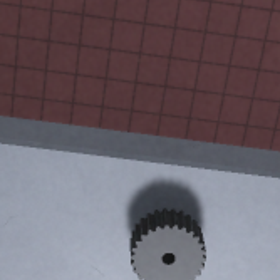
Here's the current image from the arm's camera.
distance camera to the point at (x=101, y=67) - 102.4 cm
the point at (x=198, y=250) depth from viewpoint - 35.0 cm
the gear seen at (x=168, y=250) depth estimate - 34.9 cm
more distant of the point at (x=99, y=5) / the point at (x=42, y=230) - the point at (x=99, y=5)
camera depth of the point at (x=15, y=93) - 103.4 cm
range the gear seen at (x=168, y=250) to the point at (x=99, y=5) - 68.3 cm
